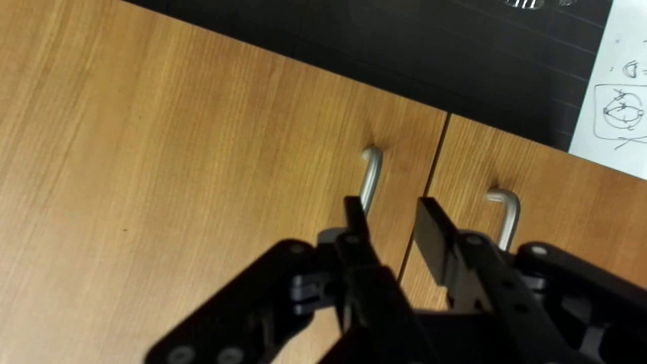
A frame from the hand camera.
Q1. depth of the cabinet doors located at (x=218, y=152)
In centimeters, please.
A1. roughly 26.7 cm

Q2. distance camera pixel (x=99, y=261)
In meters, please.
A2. roughly 0.257 m

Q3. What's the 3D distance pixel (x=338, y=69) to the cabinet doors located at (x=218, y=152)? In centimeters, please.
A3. roughly 38.0 cm

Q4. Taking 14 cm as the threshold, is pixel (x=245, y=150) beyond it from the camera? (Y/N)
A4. Y

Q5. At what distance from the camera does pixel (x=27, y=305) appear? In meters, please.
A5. roughly 0.250 m

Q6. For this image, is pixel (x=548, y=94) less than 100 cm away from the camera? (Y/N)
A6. Y

